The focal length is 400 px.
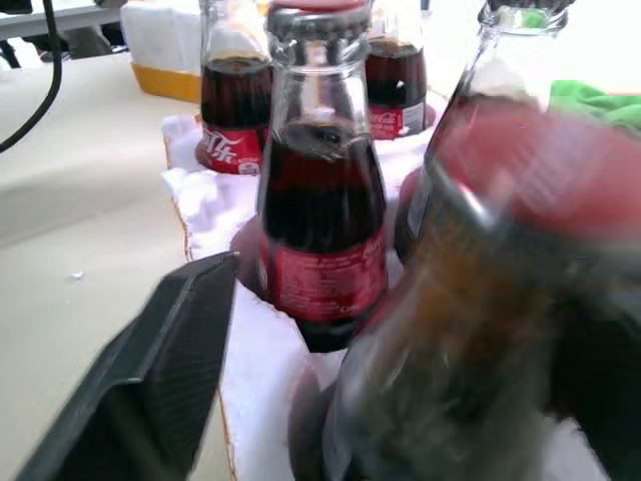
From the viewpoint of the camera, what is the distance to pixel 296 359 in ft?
0.429

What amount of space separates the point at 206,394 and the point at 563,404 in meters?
0.069

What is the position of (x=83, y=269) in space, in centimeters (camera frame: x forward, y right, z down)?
(29.5, -17.6, 2.3)

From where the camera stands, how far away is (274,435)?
109mm

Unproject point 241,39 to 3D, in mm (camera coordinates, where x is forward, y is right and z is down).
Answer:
(196, -37, -100)

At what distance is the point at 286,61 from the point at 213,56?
0.099 m

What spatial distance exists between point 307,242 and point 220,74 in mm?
113

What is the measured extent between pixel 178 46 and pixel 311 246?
0.430 m

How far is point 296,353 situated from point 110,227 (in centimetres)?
26.2

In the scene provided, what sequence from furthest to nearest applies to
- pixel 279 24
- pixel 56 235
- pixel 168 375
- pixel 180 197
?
pixel 56 235, pixel 180 197, pixel 279 24, pixel 168 375

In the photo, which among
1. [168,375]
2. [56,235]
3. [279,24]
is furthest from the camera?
[56,235]

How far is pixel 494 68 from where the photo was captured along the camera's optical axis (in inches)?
5.50

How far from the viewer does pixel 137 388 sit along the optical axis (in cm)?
5.6

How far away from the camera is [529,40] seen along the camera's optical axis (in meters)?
0.132

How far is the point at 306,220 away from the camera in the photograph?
0.438ft

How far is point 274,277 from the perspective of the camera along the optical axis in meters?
0.147

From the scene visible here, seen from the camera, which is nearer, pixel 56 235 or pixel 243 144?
pixel 243 144

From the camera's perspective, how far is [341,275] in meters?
0.142

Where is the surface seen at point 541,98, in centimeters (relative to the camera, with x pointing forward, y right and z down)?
(15.0, 8.6, -5.4)

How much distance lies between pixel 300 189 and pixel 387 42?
0.130 meters

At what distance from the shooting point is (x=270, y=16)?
0.357 feet

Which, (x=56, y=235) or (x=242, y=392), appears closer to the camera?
(x=242, y=392)

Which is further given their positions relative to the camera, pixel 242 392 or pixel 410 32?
pixel 410 32
